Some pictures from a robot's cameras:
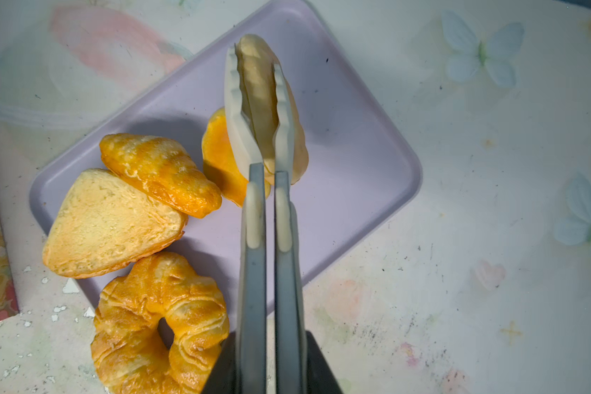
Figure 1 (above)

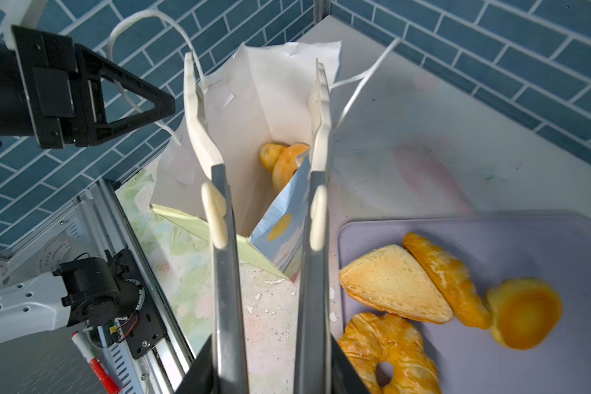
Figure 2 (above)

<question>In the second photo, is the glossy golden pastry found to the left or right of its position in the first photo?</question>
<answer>right</answer>
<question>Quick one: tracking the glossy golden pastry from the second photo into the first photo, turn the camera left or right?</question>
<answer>left</answer>
